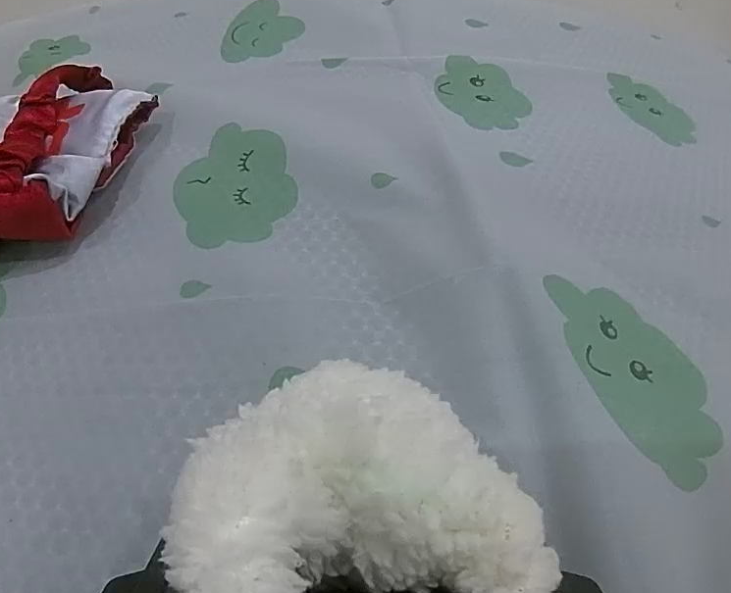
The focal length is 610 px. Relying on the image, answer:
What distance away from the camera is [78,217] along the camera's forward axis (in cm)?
18.4

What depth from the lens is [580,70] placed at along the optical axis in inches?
11.54

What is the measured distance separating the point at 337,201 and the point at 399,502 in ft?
0.438

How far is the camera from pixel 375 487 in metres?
0.081

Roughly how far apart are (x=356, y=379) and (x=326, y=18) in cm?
28.2

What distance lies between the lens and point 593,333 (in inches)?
6.20

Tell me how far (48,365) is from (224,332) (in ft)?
0.165

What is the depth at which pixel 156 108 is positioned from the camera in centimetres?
24.8

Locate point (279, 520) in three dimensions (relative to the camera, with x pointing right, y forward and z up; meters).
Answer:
(-0.012, 0.077, -0.030)

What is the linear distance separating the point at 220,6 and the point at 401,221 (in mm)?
233

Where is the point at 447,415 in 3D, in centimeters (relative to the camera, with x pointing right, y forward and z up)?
(1.3, 9.5, -1.9)

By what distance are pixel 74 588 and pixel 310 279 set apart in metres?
0.104

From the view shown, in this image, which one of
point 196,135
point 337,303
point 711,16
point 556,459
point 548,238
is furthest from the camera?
point 711,16

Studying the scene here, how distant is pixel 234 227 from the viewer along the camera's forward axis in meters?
0.189

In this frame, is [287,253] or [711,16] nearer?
[287,253]

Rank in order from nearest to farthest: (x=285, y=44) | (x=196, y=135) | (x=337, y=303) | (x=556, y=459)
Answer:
1. (x=556, y=459)
2. (x=337, y=303)
3. (x=196, y=135)
4. (x=285, y=44)

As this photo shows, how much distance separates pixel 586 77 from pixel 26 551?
310mm

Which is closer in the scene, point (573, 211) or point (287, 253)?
point (287, 253)

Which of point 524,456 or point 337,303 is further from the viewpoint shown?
point 337,303

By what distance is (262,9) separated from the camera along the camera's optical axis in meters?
0.327

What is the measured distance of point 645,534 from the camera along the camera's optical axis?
11.7 cm

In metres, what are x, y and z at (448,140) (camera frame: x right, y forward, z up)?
(0.033, 0.231, 0.061)

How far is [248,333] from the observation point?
15.7 centimetres
